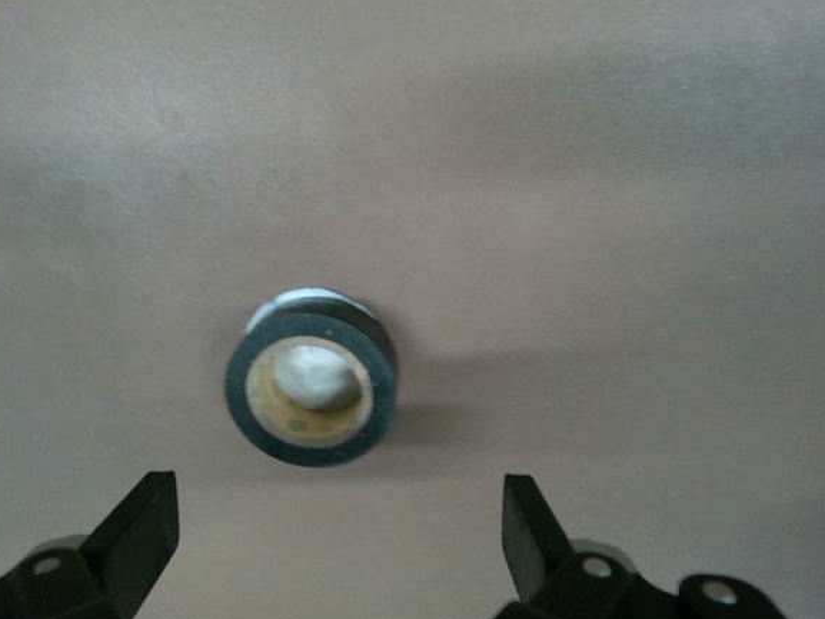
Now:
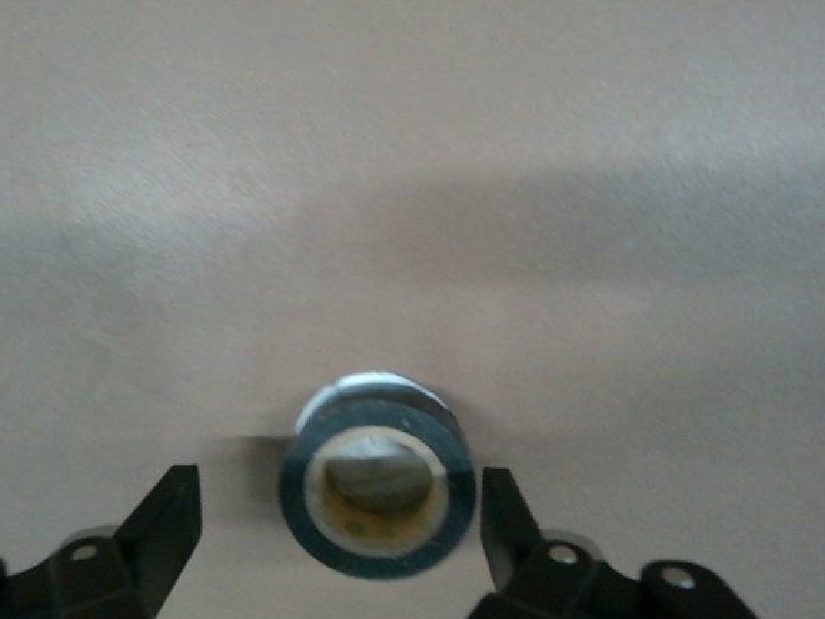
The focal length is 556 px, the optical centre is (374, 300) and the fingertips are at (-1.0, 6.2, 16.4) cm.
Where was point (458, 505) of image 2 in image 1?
[380, 402]
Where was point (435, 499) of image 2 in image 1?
[362, 398]
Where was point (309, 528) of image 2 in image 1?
[254, 425]
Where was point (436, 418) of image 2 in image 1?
[358, 327]
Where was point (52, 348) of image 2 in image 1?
[21, 279]
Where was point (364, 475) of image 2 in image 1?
[305, 379]
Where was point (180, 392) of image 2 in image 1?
[138, 313]
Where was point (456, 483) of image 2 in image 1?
[378, 384]
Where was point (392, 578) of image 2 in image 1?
[329, 465]
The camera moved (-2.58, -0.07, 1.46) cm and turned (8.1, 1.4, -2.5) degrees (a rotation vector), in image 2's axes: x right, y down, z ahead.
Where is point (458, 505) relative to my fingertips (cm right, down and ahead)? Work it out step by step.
Match in image 1: (380, 402)
Lens distortion: small
Without the rotation = (380, 402) rotated by (-8.1, -1.4, 2.5) degrees = (360, 486)
Shift in x = 360 - 458 = -98 px
Pixels from centre = 360 - 374 = -14 px
Depth = (focal length * move right - pixels from centre * move ahead) / shift = (556 * (-2.58) - (-14) * 1.46) / (-98) = (-1434.48 - (-20.44)) / (-98) = -1414.04 / (-98) = 14.4 cm
Right of the camera = (x - centre x) * depth / focal length = (458 - 374) * 14.4 / 556 = 2.2 cm
Down from the camera = (y - centre y) * depth / focal length = (505 - 300) * 14.4 / 556 = 5.3 cm
From the fingertips = (right, down, depth) - fingertips = (2.2, 5.3, 14.4) - (-1.0, 6.2, 16.4) = (3.2, -0.9, -2.0) cm
Is that point where the fingertips would close? maybe
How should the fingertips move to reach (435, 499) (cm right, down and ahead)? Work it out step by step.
Match in image 1: (362, 398)
Lens distortion: small
Without the rotation = (362, 398) rotated by (-8.1, -1.4, 2.5) degrees = (342, 481)
Shift in x = 342 - 435 = -93 px
Pixels from centre = 342 - 374 = -32 px
Depth = (focal length * move right - pixels from centre * move ahead) / shift = (556 * (-2.58) - (-32) * 1.46) / (-93) = (-1434.48 - (-46.72)) / (-93) = -1387.76 / (-93) = 14.9 cm
Right of the camera = (x - centre x) * depth / focal length = (435 - 374) * 14.9 / 556 = 1.6 cm
Down from the camera = (y - centre y) * depth / focal length = (499 - 300) * 14.9 / 556 = 5.3 cm
From the fingertips = (right, down, depth) - fingertips = (1.6, 5.3, 14.9) - (-1.0, 6.2, 16.4) = (2.6, -0.9, -1.5) cm
Is that point where the fingertips would close? maybe
